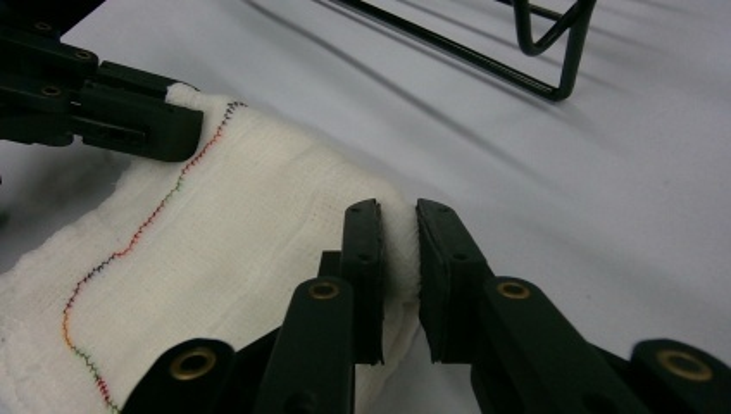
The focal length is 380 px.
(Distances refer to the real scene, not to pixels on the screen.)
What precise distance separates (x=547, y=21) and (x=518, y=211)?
0.260 ft

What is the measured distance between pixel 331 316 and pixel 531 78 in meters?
0.112

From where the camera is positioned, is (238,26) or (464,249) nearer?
(464,249)

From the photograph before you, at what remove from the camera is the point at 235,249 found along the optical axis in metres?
0.106

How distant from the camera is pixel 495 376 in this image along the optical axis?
6.2 centimetres

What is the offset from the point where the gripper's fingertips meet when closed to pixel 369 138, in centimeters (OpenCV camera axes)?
(-0.7, -3.2, 3.1)

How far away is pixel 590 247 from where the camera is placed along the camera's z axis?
103mm

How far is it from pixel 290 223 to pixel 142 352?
0.170 feet

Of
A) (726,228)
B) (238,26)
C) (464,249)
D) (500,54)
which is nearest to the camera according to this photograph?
(464,249)

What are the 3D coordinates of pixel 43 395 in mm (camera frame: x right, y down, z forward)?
(-89, 52, 103)

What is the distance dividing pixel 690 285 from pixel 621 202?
0.085ft

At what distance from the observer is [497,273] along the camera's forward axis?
0.108 m

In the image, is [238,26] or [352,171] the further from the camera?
[238,26]

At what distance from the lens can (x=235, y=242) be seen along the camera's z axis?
0.107m

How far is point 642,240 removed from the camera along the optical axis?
100 mm

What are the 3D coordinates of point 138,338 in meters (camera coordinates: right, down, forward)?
(-0.061, 0.036, 0.101)

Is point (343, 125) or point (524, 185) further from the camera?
point (343, 125)

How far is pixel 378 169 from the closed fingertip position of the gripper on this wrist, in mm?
31

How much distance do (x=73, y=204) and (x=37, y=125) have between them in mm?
72

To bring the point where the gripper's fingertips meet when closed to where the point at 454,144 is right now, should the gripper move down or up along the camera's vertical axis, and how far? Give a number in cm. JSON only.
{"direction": "up", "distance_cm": 2.8}

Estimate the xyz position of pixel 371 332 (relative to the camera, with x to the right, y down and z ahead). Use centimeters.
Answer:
(0.1, 2.4, 7.1)

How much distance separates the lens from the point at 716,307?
0.089m

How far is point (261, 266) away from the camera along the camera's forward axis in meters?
0.099

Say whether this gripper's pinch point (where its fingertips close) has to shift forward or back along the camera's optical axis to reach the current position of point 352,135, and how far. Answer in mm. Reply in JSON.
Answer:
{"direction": "forward", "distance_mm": 34}

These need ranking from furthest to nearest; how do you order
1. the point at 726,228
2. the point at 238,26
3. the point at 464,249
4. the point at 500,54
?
1. the point at 238,26
2. the point at 500,54
3. the point at 726,228
4. the point at 464,249

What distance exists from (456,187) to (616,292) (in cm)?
5.3

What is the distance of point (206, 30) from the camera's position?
0.213m
